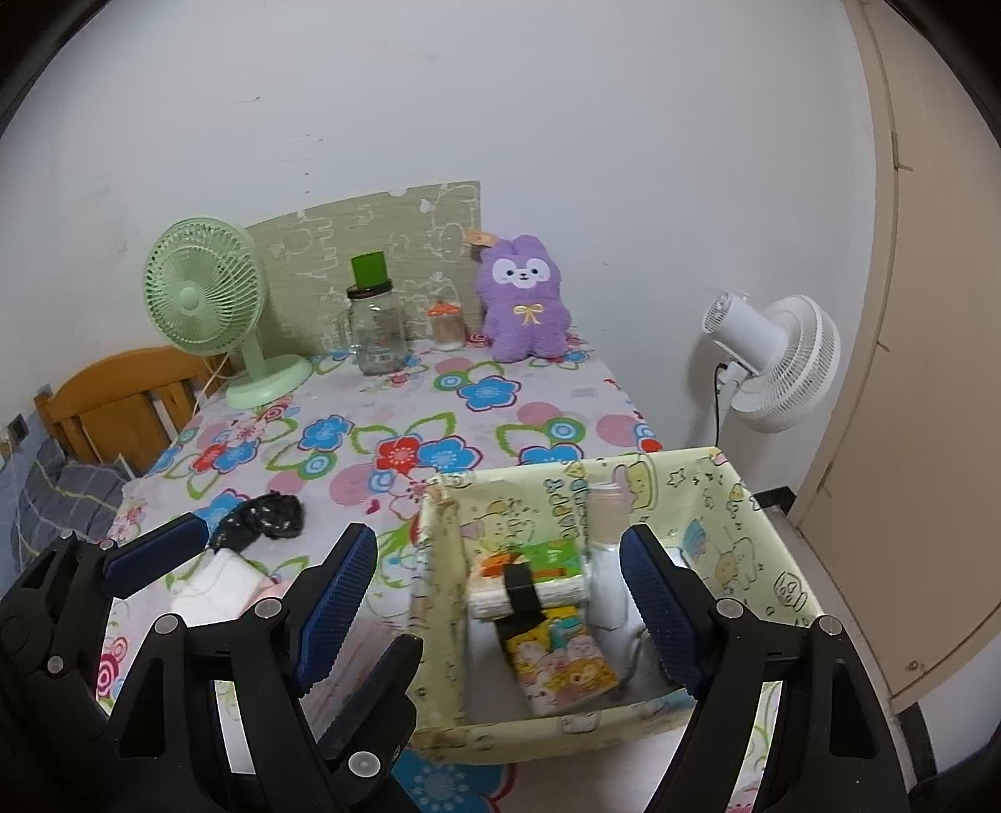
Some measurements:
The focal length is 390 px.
the yellow cartoon-print fabric basket at 739,520 is the destination; in depth from the camera, the green lid at 369,270 goes closer
direction to move the white fan at 776,363 to reach the green lid at 369,270, left or right: left
In this photo, the way the yellow cartoon-print fabric basket at 739,520 must go, left or right, to reach the small orange-lidded jar at 446,326 is left.
Since the purple plush bunny at 526,301 won't move, the yellow cartoon-print fabric basket at 739,520 must go to the left in the image to meet it.
To reach the horizontal middle of the picture, the green desk fan at 207,294 must slide right.
The vertical direction in the picture that takes the small orange-lidded jar at 446,326 to the yellow cartoon-print fabric basket at 739,520 is down.
Sliding the green lid at 369,270 over to the yellow cartoon-print fabric basket at 739,520 would move it in the image in this vertical direction: down.
